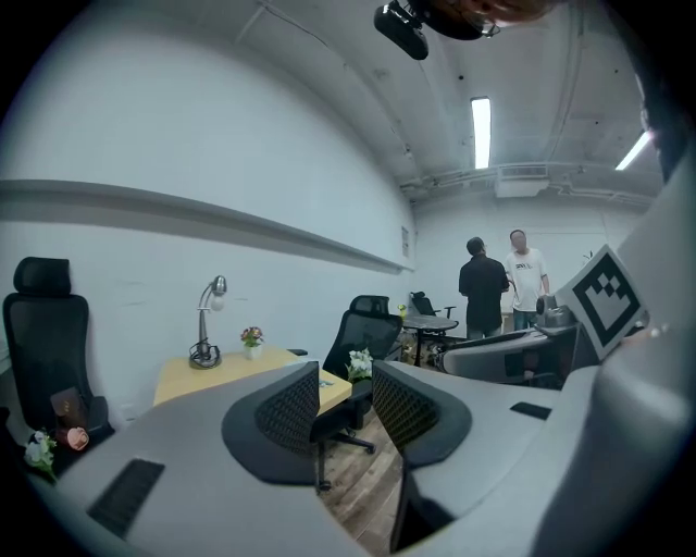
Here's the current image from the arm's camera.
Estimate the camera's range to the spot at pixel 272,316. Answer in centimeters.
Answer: roughly 110.8 centimeters
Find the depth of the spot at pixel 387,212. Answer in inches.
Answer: roughly 95.0 inches
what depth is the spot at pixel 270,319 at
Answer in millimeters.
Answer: roughly 1093 millimeters
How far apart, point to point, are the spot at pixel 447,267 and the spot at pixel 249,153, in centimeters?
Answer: roughly 367.3 centimeters
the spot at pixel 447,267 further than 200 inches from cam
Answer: no
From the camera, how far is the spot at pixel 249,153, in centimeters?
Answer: roughly 78.0 centimeters
